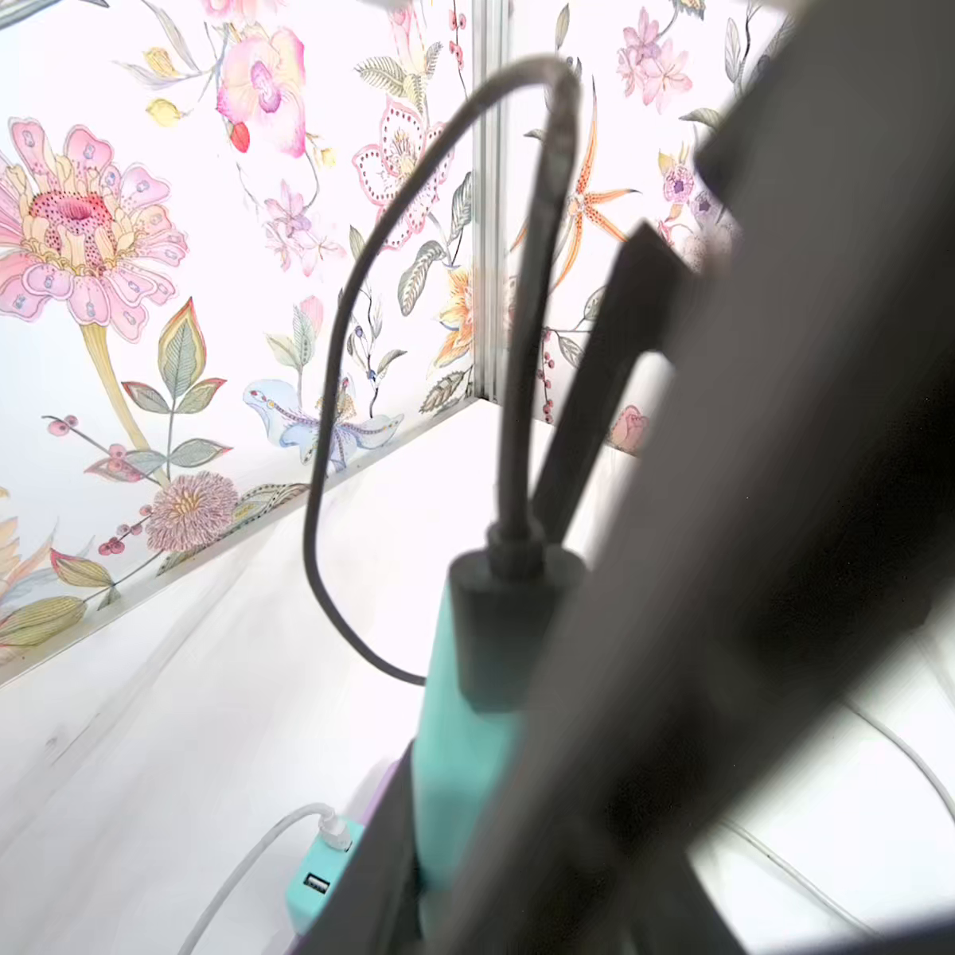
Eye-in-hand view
1. Relative to the hand, does the blue power strip fall on the left or right?
Left
2. Along the approach direction, how far must the gripper still advance to reach the blue power strip?
89 millimetres
